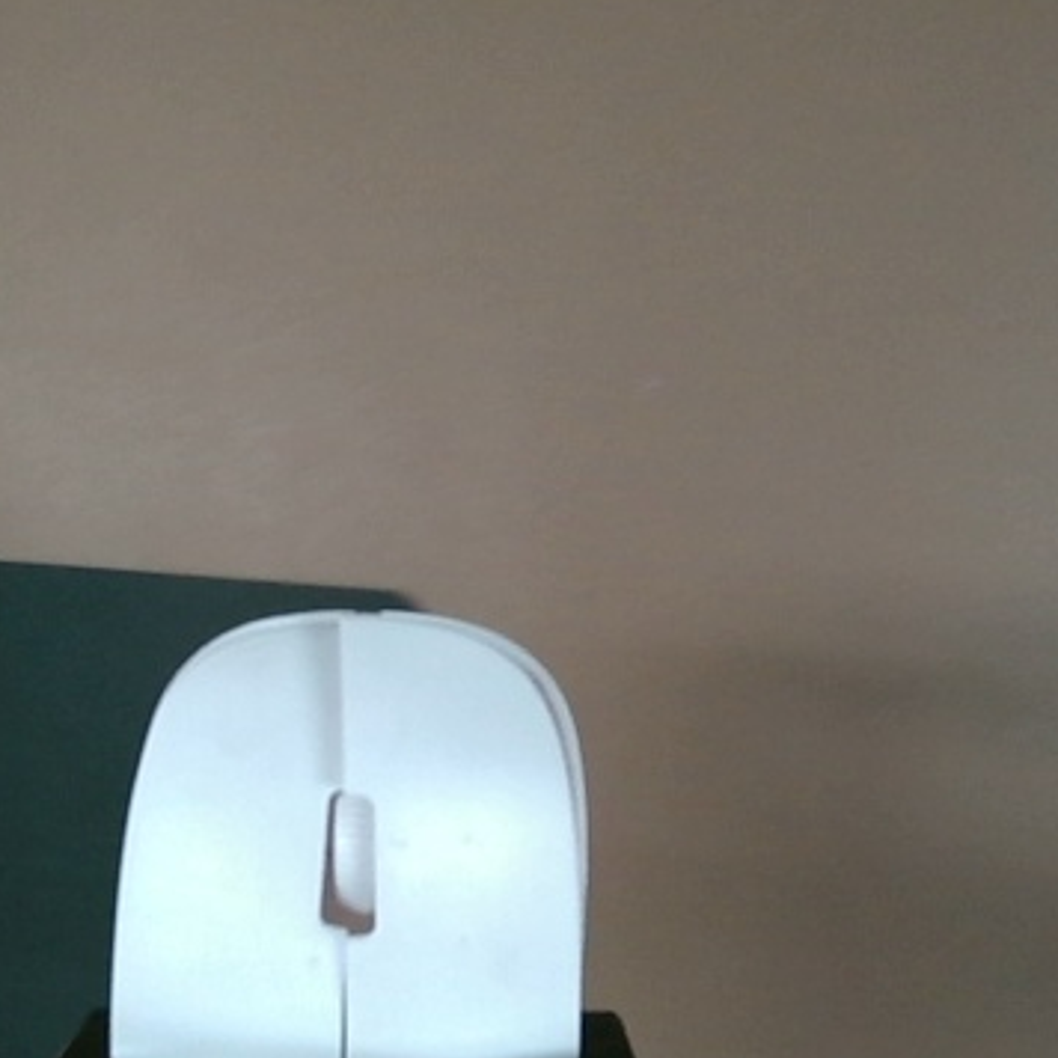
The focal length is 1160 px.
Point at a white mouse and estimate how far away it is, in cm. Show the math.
Pixel: (349, 901)
Edges: (114, 991), (578, 991)
Apparent size = 578 − 114 = 464 px
Physical size ≈ 5.3 cm
Depth = focal length × physical size / apparent size = 1160 × 5.3 / 464 = 13.2 cm
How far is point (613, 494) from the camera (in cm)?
31.7
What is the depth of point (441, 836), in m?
0.132
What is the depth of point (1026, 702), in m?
0.307
